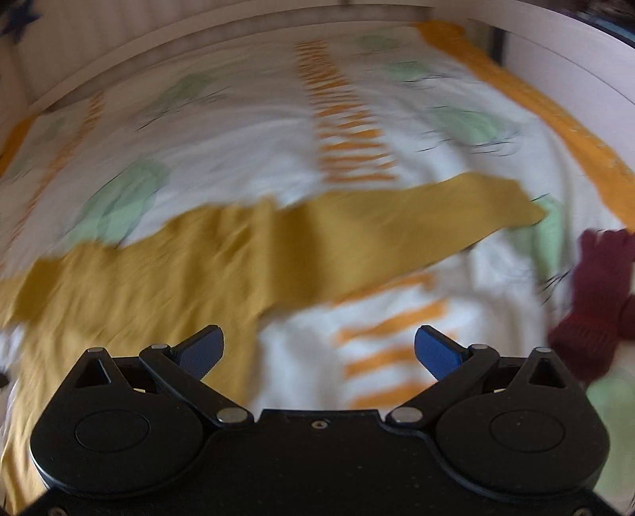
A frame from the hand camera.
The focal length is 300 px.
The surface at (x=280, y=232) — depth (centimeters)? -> 29.8cm
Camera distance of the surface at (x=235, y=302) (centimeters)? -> 26.0cm
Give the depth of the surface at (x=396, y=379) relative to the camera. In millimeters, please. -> 202mm
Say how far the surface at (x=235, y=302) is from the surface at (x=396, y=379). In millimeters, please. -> 153mm
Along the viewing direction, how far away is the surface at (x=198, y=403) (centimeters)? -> 6.0cm
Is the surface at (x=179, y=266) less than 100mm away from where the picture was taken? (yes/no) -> no
